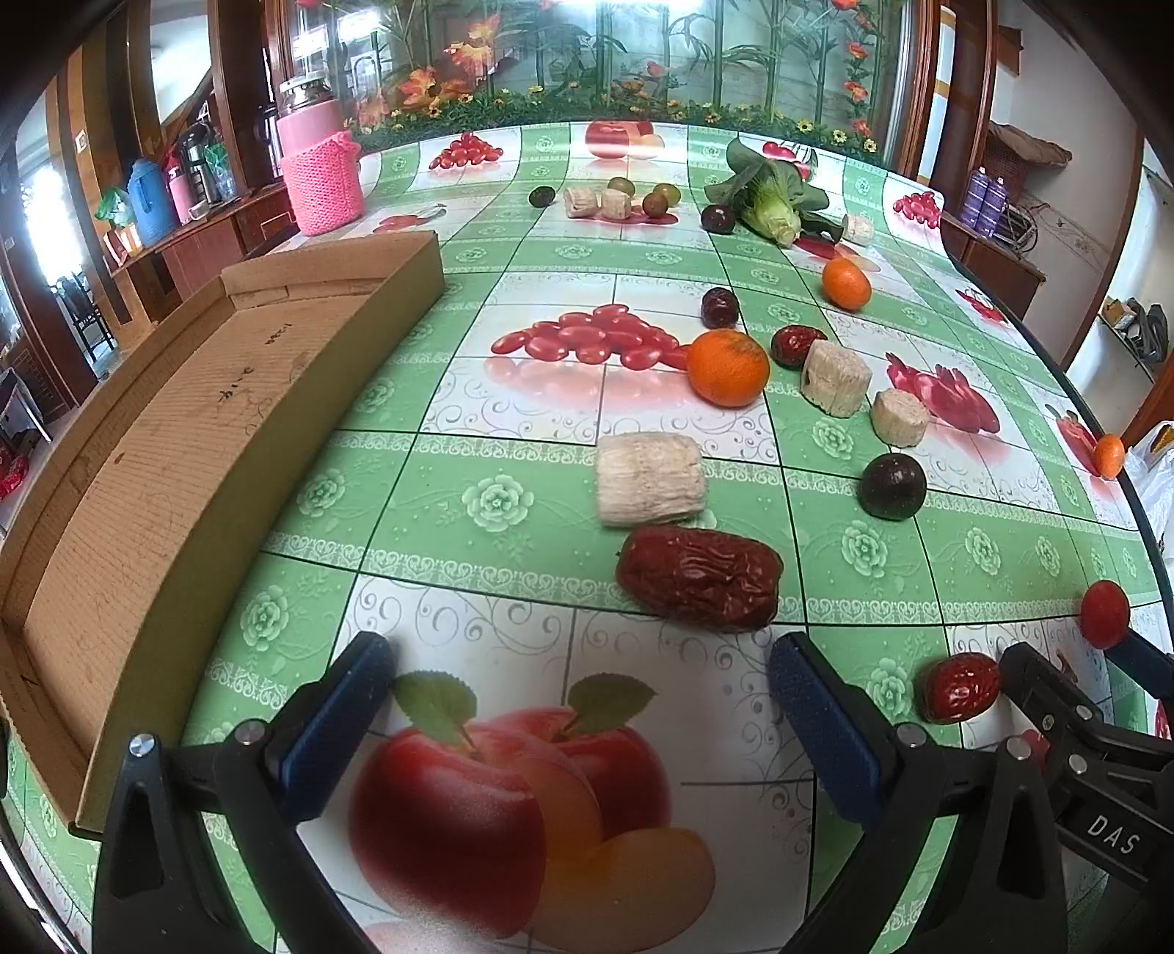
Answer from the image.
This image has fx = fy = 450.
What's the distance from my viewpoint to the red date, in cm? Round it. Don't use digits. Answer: Ten centimetres.
